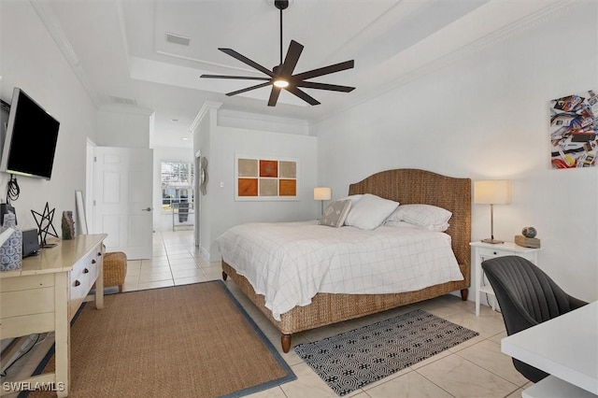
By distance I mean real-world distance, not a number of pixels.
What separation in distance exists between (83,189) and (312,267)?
3773mm

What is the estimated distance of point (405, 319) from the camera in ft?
9.00

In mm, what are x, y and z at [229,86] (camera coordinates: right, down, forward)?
(-1081, -1748, 4566)

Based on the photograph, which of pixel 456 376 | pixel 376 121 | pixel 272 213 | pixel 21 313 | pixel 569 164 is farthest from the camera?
pixel 272 213

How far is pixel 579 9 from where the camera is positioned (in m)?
2.39

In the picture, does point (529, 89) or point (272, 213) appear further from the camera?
point (272, 213)

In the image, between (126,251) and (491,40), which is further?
(126,251)

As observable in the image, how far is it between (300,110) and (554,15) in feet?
12.1

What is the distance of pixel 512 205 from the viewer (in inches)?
112

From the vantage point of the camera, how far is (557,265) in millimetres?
2545

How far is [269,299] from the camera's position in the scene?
2186 millimetres

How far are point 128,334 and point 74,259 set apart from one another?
3.18 ft

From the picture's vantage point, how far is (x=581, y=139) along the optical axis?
7.84 feet

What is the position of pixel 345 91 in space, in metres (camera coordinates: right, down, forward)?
(0.46, -1.07, 2.92)

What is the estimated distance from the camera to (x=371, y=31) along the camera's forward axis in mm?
3279

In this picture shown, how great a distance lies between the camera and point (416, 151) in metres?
3.83

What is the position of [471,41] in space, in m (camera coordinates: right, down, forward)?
(1.78, -1.63, 3.04)

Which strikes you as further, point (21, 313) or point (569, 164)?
point (569, 164)

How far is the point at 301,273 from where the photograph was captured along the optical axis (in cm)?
218

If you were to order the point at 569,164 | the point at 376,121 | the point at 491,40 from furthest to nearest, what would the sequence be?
the point at 376,121 → the point at 491,40 → the point at 569,164

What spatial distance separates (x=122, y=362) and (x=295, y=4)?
130 inches

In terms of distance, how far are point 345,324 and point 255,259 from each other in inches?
39.2

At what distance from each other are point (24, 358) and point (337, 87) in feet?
10.8
